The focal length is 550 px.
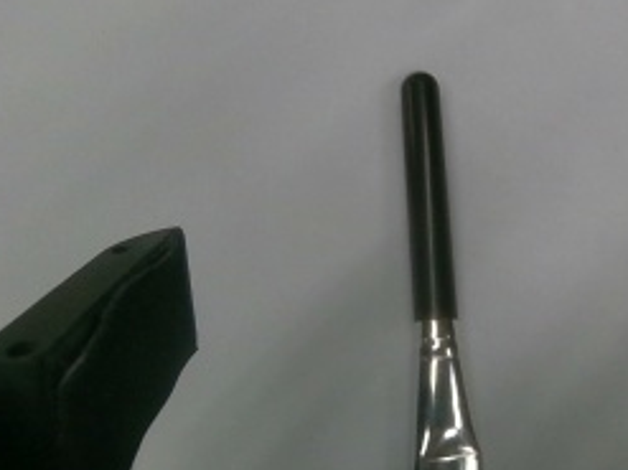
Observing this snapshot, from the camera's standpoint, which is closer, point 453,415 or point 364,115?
point 453,415

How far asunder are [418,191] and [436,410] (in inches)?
2.32

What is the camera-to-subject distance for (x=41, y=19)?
194mm

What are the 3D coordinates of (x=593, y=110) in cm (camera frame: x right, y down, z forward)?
(8.6, -3.8, 15.9)

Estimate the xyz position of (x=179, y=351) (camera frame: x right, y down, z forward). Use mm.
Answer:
(-21, 18, 91)

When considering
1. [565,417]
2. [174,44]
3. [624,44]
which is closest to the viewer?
[565,417]

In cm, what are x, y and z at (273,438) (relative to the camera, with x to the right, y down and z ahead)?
(-1.0, 5.4, 15.1)

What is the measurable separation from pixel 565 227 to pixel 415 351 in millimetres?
56

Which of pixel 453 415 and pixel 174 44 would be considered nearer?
pixel 453 415

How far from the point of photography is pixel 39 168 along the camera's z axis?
18.1cm

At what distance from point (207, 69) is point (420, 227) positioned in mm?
87

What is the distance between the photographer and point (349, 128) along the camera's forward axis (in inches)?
6.66

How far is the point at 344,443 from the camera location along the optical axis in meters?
0.148

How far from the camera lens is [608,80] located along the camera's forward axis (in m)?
0.160

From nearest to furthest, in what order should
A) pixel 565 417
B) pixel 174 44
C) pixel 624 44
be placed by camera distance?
1. pixel 565 417
2. pixel 624 44
3. pixel 174 44

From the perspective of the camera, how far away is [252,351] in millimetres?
158

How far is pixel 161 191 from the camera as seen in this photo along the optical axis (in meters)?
0.173

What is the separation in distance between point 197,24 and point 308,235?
3.24 inches

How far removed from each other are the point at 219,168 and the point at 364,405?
8.1 centimetres

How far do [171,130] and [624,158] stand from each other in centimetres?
13.9

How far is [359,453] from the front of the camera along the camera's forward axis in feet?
0.482

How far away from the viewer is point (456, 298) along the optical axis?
14.9 cm

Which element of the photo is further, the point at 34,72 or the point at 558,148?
the point at 34,72
